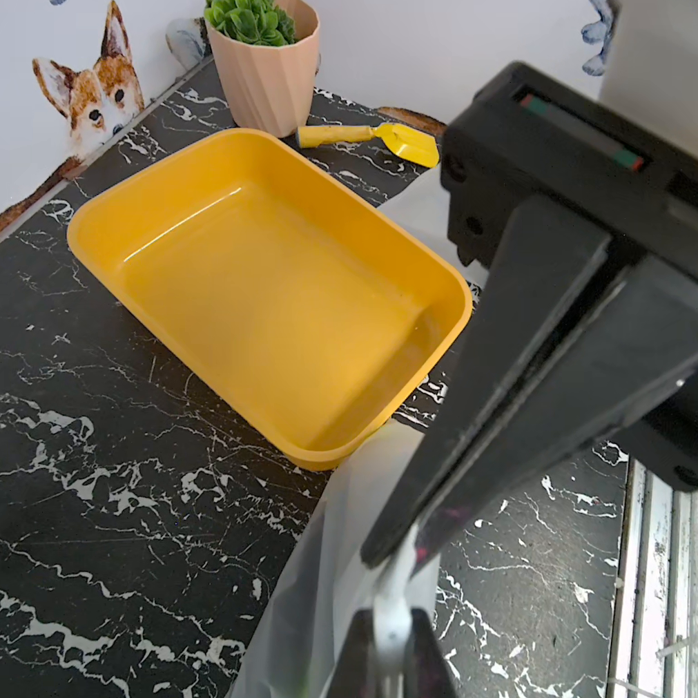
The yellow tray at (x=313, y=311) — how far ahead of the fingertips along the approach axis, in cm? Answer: Around 41.1 cm
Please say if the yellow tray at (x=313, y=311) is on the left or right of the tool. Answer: Left
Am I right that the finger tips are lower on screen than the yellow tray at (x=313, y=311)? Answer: Yes
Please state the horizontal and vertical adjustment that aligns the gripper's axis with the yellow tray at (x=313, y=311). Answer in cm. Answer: 8.5 cm left / 8.4 cm down
